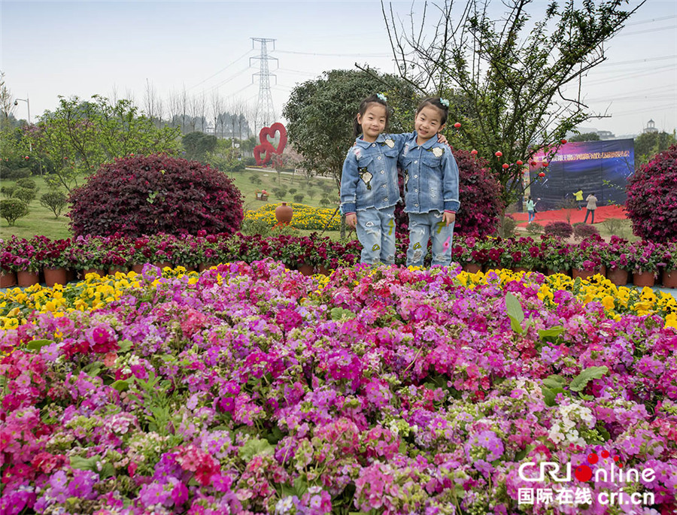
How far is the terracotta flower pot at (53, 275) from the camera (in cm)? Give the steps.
Edges: (44, 277), (66, 277)
Real size ~ 24.7 cm
Size in pixels = 66 - 44 = 22 px
Focal length ~ 480 px
Distance from the camera = focal length * real size / size in pixels = 480 * 24.7 / 22 = 538.9 cm
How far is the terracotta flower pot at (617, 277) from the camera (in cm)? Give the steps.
Edges: (607, 276), (628, 276)
Real size ~ 23.0 cm
Size in pixels = 628 - 607 = 21 px
Distance from the camera = focal length * real size / size in pixels = 480 * 23.0 / 21 = 525.7 cm
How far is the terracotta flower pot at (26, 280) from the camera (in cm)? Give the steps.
Edges: (17, 279), (39, 279)
Real size ~ 24.3 cm
Size in pixels = 39 - 17 = 22 px
Distance from the camera = focal length * real size / size in pixels = 480 * 24.3 / 22 = 530.2 cm
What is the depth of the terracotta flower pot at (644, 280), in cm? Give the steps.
Edges: (632, 279), (655, 279)
Real size ~ 24.3 cm
Size in pixels = 655 - 632 = 23 px
Distance from the camera = focal length * real size / size in pixels = 480 * 24.3 / 23 = 507.1 cm
